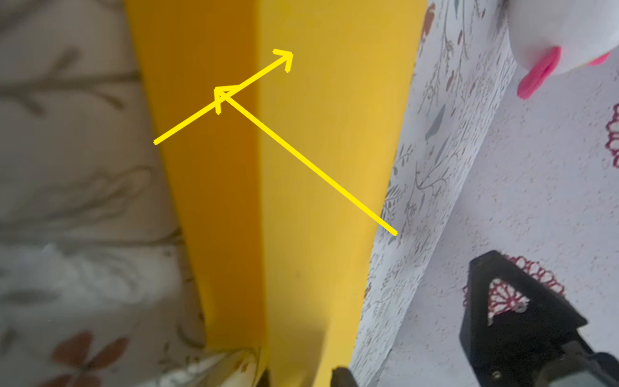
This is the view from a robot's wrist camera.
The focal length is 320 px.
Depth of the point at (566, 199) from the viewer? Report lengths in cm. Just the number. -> 58.1
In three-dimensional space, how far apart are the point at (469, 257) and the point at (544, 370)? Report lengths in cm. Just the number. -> 59.2
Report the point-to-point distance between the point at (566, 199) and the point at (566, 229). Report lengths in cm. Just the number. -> 5.1
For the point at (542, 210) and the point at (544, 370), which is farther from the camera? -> point at (542, 210)
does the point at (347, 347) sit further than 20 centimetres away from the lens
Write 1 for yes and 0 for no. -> 0
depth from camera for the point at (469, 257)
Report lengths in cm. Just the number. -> 64.7
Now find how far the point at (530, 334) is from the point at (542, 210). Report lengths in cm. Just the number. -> 52.0
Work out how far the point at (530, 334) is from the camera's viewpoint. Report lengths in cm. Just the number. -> 18.1
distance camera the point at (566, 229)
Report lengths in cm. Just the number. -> 57.8
